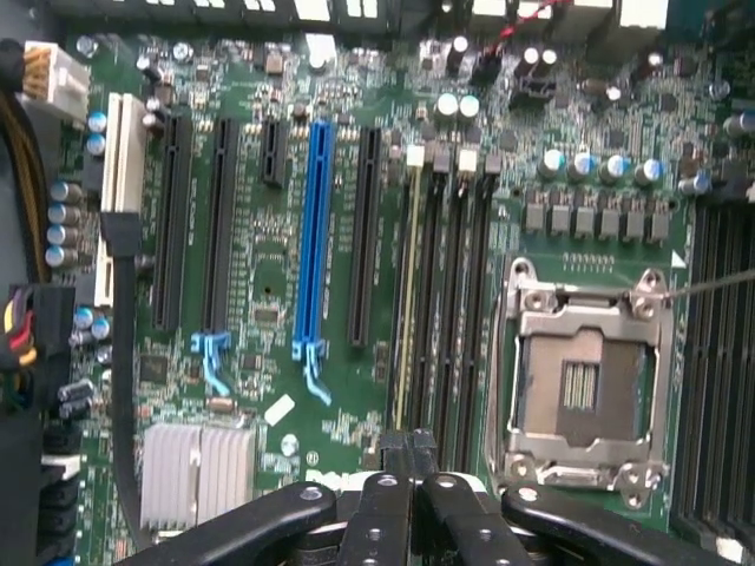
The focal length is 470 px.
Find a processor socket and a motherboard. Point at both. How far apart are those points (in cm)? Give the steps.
Processor socket: at (593, 344), depth: about 19.3 cm
Motherboard: at (405, 238), depth: about 19.5 cm
Gap across the image: about 9.1 cm
Depth gap = 19.5 - 19.3 = 0.2 cm
Straight-line distance = sqrt(gap across the image^2 + depth gap^2) = sqrt(9.1^2 + 0.2^2) = 9.1 cm
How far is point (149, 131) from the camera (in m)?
0.192
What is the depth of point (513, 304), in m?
0.195
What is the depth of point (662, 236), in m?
0.190
